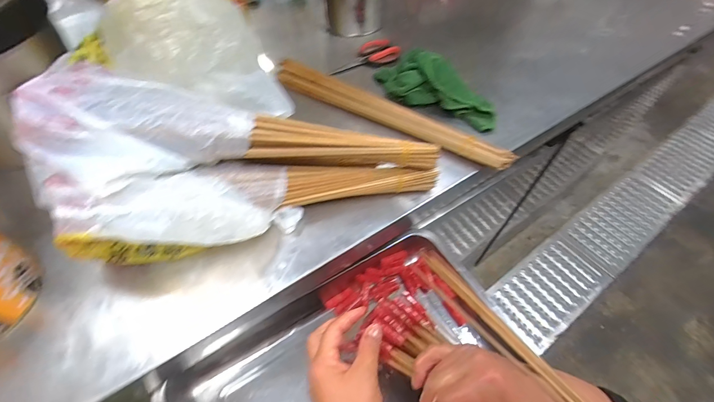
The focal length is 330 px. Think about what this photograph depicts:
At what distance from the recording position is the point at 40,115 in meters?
0.286

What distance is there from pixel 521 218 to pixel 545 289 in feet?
0.940

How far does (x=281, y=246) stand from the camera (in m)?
0.392

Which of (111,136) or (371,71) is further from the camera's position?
(371,71)

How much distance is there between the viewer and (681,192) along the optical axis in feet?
5.575

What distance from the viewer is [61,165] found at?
0.976 ft

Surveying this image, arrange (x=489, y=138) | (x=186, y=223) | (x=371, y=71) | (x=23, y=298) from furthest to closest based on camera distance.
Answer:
(x=371, y=71) > (x=489, y=138) > (x=23, y=298) > (x=186, y=223)

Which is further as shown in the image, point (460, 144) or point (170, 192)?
point (460, 144)

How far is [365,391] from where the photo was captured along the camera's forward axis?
285 mm

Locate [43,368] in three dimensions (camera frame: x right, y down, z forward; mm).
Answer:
(-293, 156, 308)

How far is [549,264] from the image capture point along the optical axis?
1326 mm

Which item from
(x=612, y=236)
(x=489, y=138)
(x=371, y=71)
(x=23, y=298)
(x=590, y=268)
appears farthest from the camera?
(x=612, y=236)

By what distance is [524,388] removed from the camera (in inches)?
10.89

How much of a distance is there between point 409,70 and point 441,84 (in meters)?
0.059

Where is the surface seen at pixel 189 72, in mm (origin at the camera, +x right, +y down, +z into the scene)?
(-195, -150, 384)

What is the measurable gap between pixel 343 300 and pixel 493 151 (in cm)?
28.9

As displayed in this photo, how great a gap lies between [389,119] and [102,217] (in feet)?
1.241

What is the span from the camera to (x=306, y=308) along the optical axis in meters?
0.458

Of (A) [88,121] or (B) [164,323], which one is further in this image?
(B) [164,323]

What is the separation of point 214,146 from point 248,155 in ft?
0.112

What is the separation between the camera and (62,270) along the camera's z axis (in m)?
0.367

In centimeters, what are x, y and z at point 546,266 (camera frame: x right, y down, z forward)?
(75.4, 26.1, 131.6)

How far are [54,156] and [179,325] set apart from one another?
0.195 m
